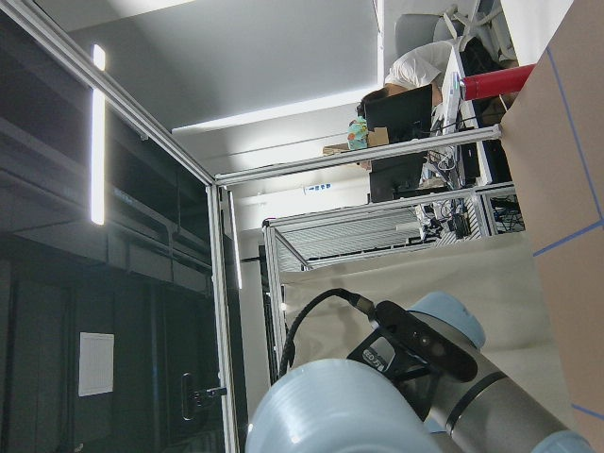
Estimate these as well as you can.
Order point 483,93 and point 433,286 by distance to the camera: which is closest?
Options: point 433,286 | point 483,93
point 483,93
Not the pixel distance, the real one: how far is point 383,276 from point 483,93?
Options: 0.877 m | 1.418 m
0.877 m
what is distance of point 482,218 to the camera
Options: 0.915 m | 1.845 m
1.845 m
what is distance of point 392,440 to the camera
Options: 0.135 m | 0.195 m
0.195 m
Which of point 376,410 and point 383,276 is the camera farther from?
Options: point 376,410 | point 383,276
point 383,276
